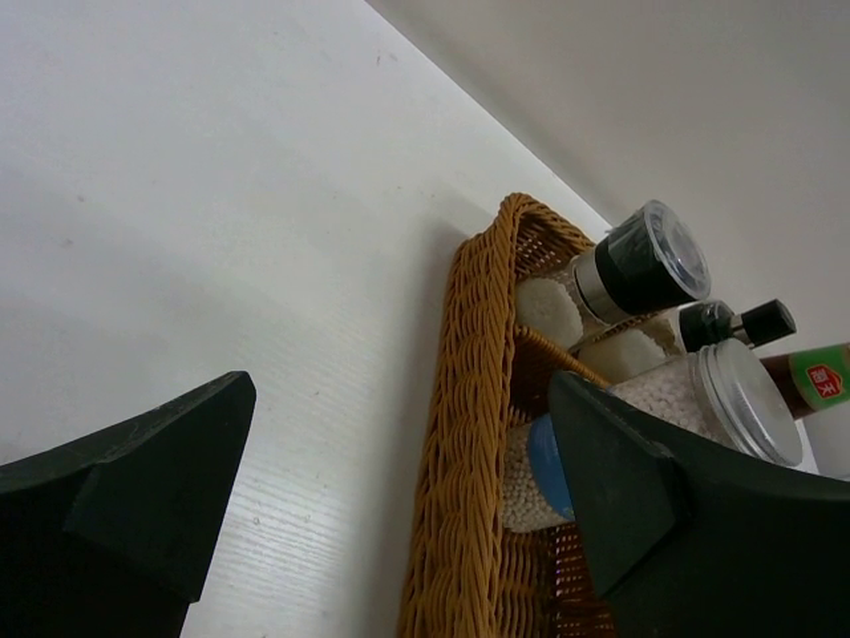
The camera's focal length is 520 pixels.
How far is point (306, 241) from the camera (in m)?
0.304
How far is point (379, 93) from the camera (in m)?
0.413
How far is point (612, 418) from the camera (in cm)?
10.2
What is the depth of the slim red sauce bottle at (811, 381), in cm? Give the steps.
Real size ≈ 4.0 cm
Opposite edges: (805, 351), (817, 411)
Size in pixels = √((817 − 805)² + (411 − 351)²) = 61 px
Distance = focal length × real size / size in pixels = 520 × 4.0 / 61 = 34.1 cm
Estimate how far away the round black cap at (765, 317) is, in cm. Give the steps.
Real size ≈ 2.3 cm
Opposite edges: (761, 306), (775, 339)
Size in pixels = √((775 − 761)² + (339 − 306)²) = 36 px
Distance = focal length × real size / size in pixels = 520 × 2.3 / 36 = 33.2 cm
